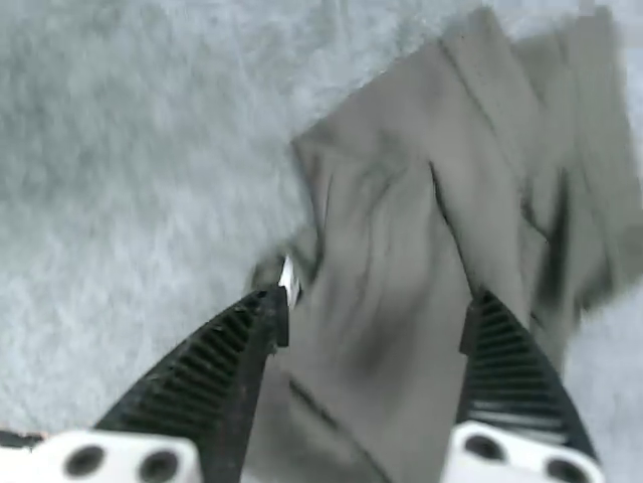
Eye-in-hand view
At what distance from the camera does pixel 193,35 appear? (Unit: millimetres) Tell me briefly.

The depth is 164 mm.

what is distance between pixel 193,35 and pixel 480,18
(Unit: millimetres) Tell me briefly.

Looks like 102 mm.

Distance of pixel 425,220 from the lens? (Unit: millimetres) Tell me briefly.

It's 175 mm away.

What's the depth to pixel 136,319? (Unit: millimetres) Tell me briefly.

Its depth is about 211 mm.

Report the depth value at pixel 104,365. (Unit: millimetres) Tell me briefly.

Somewhere near 222 mm.

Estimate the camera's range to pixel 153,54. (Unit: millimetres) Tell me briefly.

I'd estimate 166 mm.

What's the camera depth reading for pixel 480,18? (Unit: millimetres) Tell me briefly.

It's about 162 mm away.

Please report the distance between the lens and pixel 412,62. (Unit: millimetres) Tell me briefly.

That's 166 mm.

